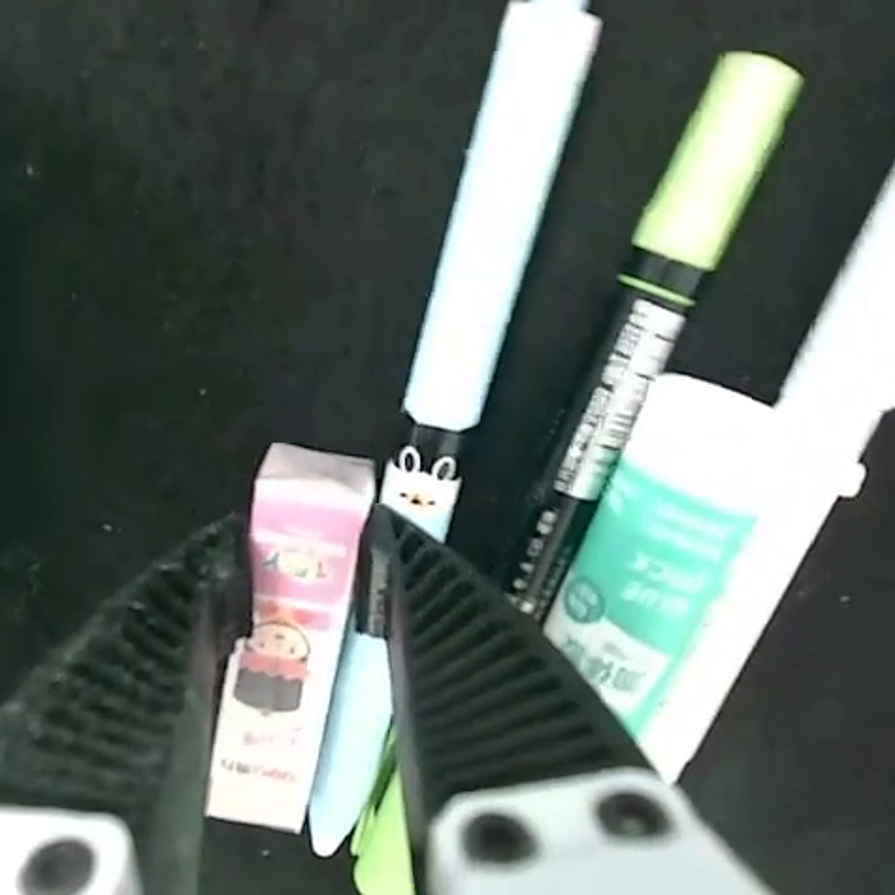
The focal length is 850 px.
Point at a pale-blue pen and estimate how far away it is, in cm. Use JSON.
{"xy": [496, 236], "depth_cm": 11.6}
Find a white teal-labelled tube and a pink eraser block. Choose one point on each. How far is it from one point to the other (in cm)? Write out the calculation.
White teal-labelled tube: at (658, 558), depth ≈ 12.0 cm
Pink eraser block: at (289, 632), depth ≈ 13.2 cm
Difference across the image ≈ 5.4 cm
Depth difference = 13.2 − 12.0 = 1.2 cm
Total distance = √(difference across the image² + depth difference²) = √(5.4² + 1.2²) = 5.5 cm
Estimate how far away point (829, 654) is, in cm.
14.2
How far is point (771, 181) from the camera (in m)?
0.12
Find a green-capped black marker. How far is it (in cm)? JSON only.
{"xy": [662, 313], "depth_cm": 11.9}
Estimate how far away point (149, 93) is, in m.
0.11
